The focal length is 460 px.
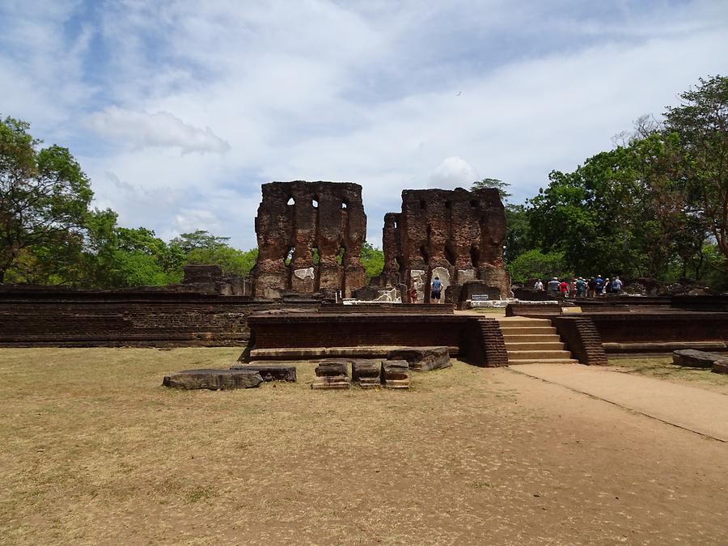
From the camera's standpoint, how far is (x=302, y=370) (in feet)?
23.9

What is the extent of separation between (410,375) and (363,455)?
133 inches

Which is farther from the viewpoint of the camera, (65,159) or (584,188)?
(584,188)

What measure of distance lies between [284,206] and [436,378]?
22.0m

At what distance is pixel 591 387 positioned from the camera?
609cm

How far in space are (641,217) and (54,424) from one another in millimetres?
29974

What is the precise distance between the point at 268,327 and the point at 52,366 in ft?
12.2

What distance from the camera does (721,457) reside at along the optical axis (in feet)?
11.8

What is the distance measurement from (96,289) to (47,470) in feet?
32.9

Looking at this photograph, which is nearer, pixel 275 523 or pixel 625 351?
pixel 275 523

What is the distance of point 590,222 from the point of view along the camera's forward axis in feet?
95.6

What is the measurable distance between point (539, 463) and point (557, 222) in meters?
30.2

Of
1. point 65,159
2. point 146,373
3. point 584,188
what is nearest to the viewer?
point 146,373

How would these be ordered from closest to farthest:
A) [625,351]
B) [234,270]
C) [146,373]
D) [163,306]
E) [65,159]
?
[146,373] < [625,351] < [163,306] < [65,159] < [234,270]

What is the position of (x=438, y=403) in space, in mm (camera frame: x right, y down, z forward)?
(854, 1487, 5203)

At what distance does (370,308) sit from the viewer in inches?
449

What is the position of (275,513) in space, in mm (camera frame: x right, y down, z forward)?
(-504, 1367, 2594)

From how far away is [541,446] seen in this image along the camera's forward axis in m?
3.75

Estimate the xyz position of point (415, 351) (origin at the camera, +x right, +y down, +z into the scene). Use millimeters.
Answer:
(826, 1262, 7328)

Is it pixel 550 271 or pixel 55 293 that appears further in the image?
pixel 550 271

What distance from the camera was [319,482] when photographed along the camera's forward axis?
9.93ft

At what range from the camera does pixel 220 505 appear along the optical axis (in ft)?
8.79

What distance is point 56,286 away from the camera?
534 inches
